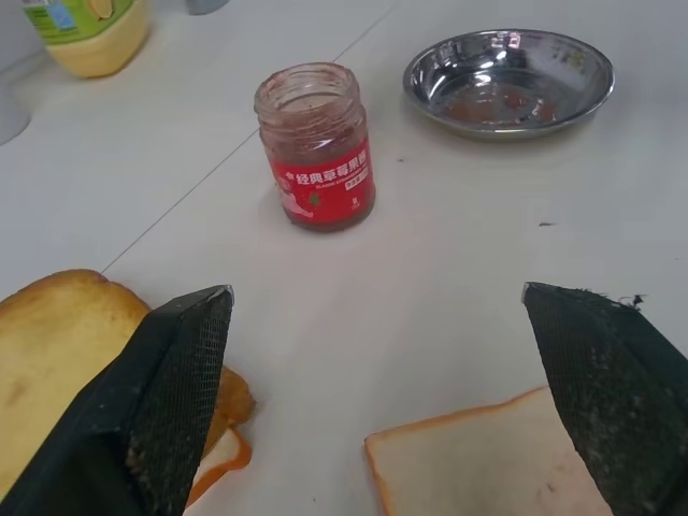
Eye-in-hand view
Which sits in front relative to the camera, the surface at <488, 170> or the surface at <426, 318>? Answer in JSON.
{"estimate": "surface at <426, 318>"}
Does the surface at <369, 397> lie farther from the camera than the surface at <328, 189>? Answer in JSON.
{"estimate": false}
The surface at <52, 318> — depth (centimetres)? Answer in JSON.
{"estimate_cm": 20.7}
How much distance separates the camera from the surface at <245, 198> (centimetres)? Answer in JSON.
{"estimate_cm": 29.3}
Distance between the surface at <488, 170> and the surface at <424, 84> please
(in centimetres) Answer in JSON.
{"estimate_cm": 9.7}
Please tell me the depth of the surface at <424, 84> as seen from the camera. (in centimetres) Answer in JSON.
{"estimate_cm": 32.4}
